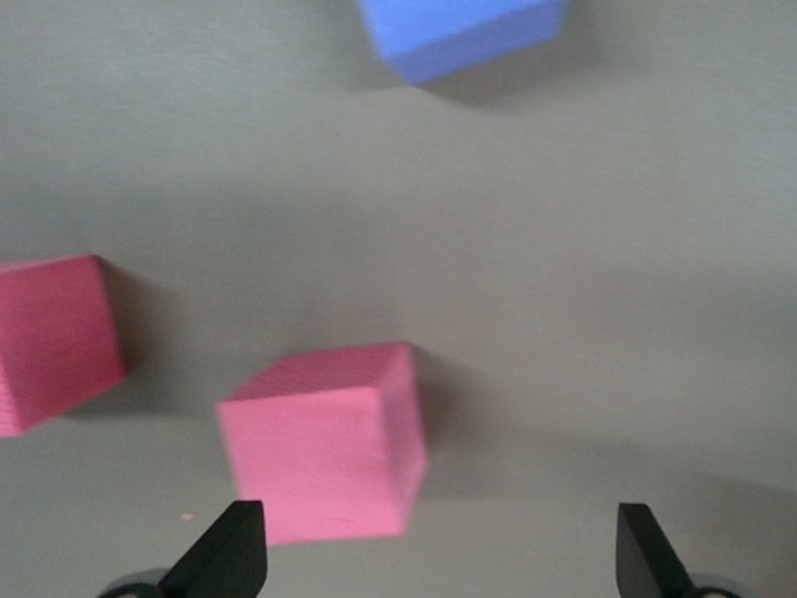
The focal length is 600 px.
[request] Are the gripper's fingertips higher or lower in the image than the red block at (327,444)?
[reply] Lower
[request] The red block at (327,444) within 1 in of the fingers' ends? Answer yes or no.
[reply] No
